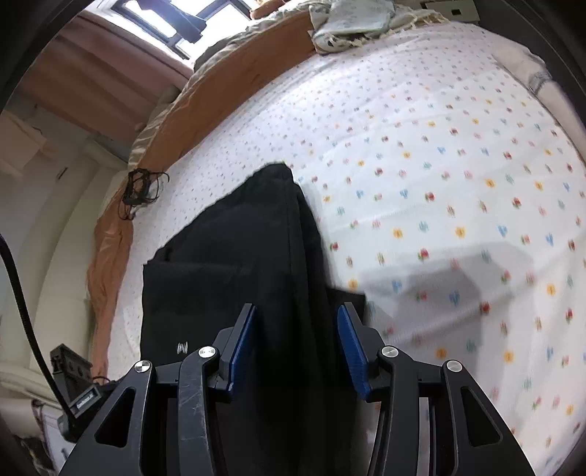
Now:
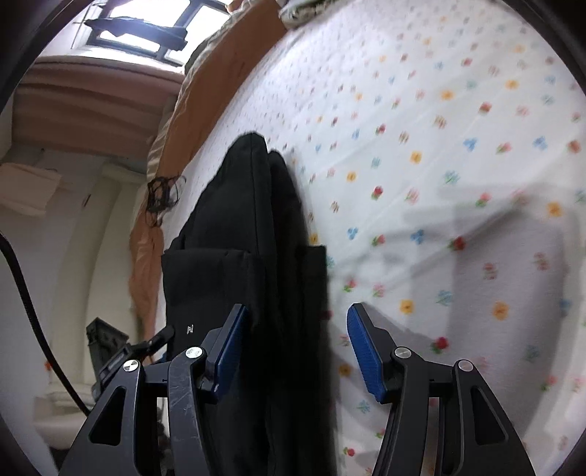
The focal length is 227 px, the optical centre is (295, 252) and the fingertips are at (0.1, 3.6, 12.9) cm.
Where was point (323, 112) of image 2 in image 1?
[364, 157]
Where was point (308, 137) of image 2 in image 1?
[347, 178]
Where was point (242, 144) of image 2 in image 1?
[273, 171]
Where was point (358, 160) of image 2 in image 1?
[404, 220]
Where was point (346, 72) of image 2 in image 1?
[391, 123]
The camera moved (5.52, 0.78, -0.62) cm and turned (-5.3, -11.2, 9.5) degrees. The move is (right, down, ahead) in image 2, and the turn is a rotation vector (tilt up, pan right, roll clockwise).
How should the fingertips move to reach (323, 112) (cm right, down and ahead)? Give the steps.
In image 1: (364, 157)
Lens distortion: large, but it mostly cancels out here
Corrected for the turn = (364, 157) rotated by (5.3, 11.2, -9.5) degrees = (400, 107)
Disparity in x = 400 - 323 = 77 px
Pixels from centre = 400 - 295 = 105 px
Depth = (focal length * move right - pixels from centre * move ahead) / disparity = (227 * 5.52 - 105 * (-0.62)) / 77 = (1253.04 - (-65.1)) / 77 = 1318.14 / 77 = 17.1 cm
Right of the camera ~ 2.4 cm
Down from the camera ~ -12.3 cm
From the fingertips = (right, down, depth) - fingertips = (2.4, -12.3, 17.1) - (0.1, 3.6, 12.9) = (2.3, -15.9, 4.2) cm
Between the fingers? no
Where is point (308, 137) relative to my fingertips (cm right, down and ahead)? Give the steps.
In image 1: (347, 178)
Lens distortion: small
Corrected for the turn = (347, 178) rotated by (5.3, 11.2, -9.5) degrees = (383, 136)
Disparity in x = 383 - 308 = 75 px
Pixels from centre = 383 - 295 = 88 px
Depth = (focal length * move right - pixels from centre * move ahead) / disparity = (227 * 5.52 - 88 * (-0.62)) / 75 = (1253.04 - (-54.56)) / 75 = 1307.6 / 75 = 17.4 cm
Right of the camera ~ 1.1 cm
Down from the camera ~ -9.8 cm
From the fingertips = (right, down, depth) - fingertips = (1.1, -9.8, 17.4) - (0.1, 3.6, 12.9) = (1.0, -13.4, 4.5) cm
Between the fingers? no
